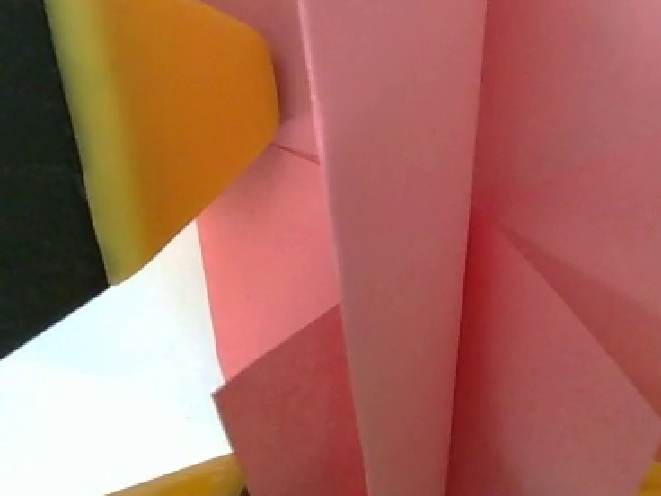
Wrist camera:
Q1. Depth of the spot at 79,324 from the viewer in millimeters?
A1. 129 millimetres

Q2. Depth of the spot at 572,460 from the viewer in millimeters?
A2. 66 millimetres

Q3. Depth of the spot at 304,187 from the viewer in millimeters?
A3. 103 millimetres

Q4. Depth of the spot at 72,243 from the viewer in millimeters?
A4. 73 millimetres

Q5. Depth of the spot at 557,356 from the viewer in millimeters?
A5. 67 millimetres

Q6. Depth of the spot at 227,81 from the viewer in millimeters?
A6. 91 millimetres

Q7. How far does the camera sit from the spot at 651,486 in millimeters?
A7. 75 millimetres

